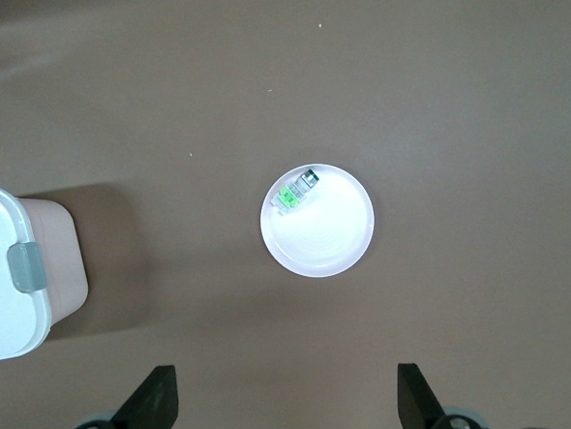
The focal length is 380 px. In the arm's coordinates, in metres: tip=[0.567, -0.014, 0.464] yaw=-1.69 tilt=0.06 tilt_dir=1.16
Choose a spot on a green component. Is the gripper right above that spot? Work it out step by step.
Green component: pixel (288, 199)
Where the gripper would land: (318, 241)
Offset right in the picture ≈ -0.045 m
Offset up in the picture ≈ 0.072 m
Picture right, in the arm's axes = (cos(yaw), sin(yaw)) = (cos(-1.69), sin(-1.69)) = (-0.119, -0.993)
Picture up, in the arm's axes = (-sin(yaw), cos(yaw)) = (0.993, -0.119)
Move = offset right × picture right + offset up × picture up = -0.045 × (-0.119, -0.993) + 0.072 × (0.993, -0.119) = (0.077, 0.036) m
Target = tip + move = (0.567, -0.014) + (0.077, 0.036) = (0.644, 0.022) m
Distance to move = √(0.077² + 0.036²) = 0.085 m
Lined up (within 0.02 m)? 0.085 ≥ 0.02, so no
